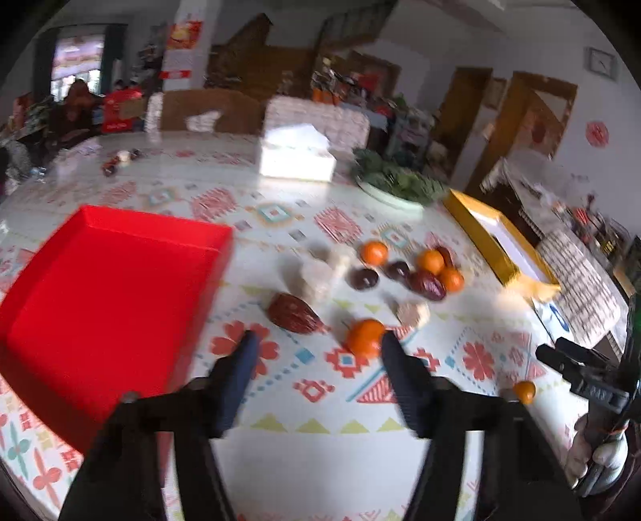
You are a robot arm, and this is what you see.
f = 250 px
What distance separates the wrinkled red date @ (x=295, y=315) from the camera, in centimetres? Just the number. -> 19.3
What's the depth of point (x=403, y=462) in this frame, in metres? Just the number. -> 0.136
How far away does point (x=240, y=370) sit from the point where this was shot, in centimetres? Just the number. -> 8.5
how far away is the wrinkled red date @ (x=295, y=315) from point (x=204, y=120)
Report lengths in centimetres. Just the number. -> 90.5
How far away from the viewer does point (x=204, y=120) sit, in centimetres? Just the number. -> 72.9
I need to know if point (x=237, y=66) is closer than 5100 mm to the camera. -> Yes
